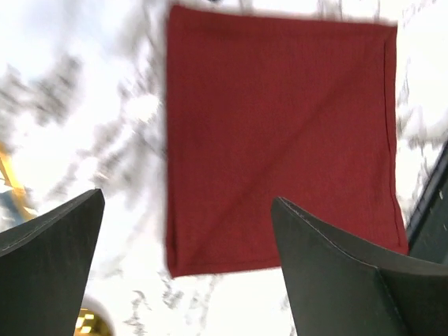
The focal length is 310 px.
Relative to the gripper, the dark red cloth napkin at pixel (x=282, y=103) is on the right.
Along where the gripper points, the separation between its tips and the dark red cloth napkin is 6 inches.
